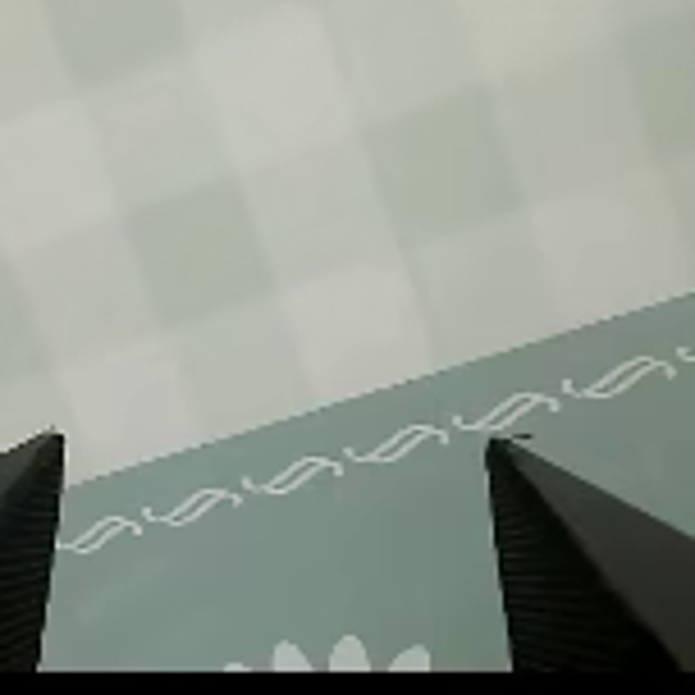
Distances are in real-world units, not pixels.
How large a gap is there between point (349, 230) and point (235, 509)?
0.324 feet

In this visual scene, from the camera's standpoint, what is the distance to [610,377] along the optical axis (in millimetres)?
340

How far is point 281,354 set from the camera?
1.142 ft

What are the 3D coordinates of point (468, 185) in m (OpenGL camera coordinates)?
(0.036, 0.049, -0.332)

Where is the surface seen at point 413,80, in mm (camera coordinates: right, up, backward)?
(20, 80, -327)

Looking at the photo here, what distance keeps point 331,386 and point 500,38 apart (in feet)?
0.386

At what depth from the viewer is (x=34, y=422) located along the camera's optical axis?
36.0 centimetres

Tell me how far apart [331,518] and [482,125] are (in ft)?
0.437

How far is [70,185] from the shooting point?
13.48 inches

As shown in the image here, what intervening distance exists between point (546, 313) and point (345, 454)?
0.077 metres

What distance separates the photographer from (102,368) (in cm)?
35.4

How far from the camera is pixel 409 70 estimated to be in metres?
0.326

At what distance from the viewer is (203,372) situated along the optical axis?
352 mm

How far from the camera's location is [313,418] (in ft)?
1.154

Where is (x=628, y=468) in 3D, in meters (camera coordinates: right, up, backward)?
(0.086, -0.037, -0.345)

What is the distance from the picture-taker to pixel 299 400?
1.151 ft

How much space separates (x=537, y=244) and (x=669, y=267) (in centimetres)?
3.9

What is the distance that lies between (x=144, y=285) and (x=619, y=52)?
16.0 centimetres
